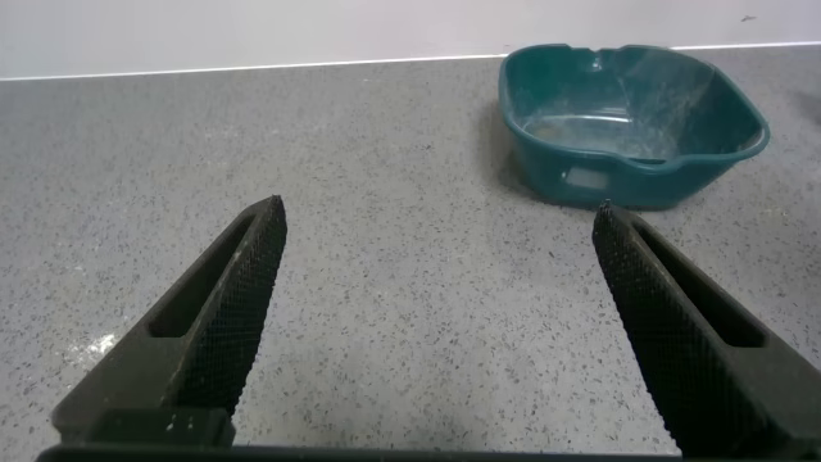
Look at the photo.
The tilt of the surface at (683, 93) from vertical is 21 degrees.
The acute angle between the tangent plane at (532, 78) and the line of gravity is 15 degrees.
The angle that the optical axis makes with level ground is 46 degrees.
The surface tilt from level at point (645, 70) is 60 degrees.
